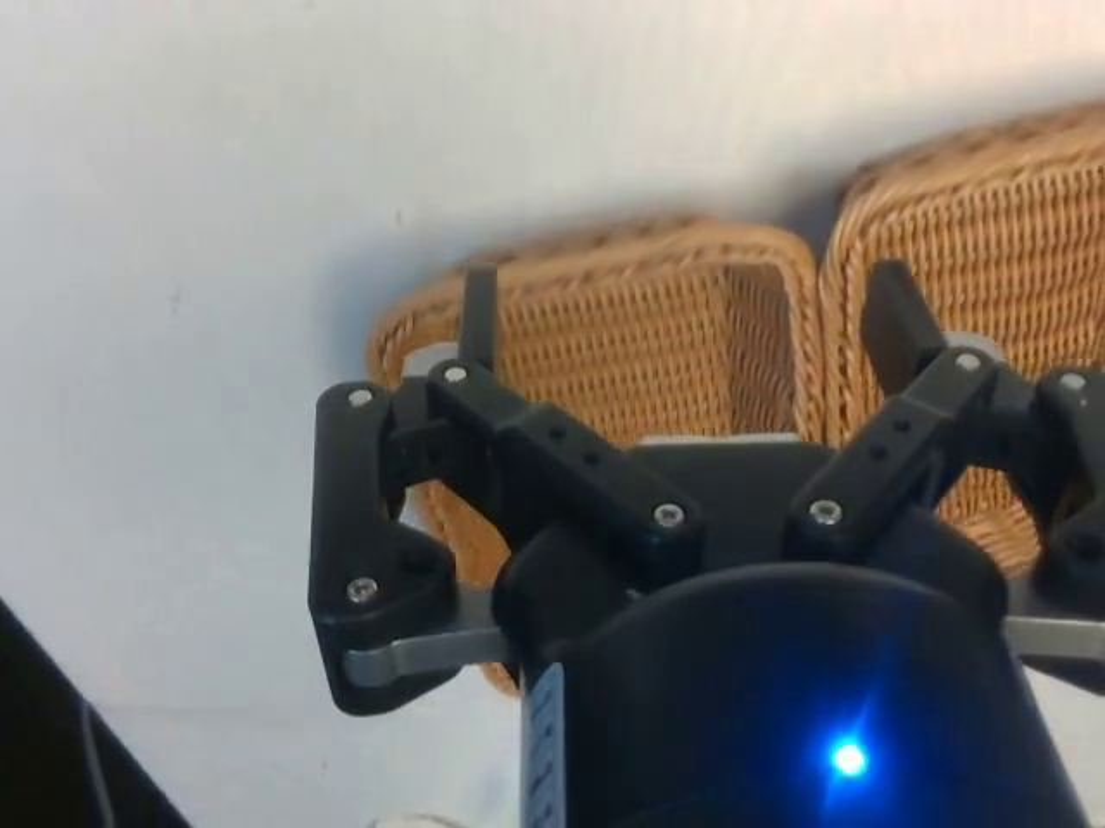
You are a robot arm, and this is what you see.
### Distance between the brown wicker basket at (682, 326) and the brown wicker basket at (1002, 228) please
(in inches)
~6.0 inches

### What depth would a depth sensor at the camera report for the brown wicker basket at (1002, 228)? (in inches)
~19.3 inches

